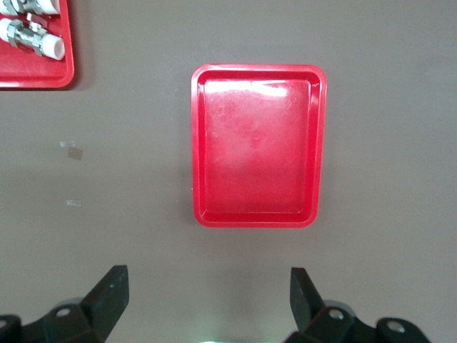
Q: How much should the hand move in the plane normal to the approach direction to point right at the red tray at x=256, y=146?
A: Right by 0.071 m, up by 0.065 m.
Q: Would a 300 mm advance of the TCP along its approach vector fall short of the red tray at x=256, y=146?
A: Yep.
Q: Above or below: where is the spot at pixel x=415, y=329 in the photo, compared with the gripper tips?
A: Below.
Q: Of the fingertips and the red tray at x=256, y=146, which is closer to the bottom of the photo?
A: The fingertips.
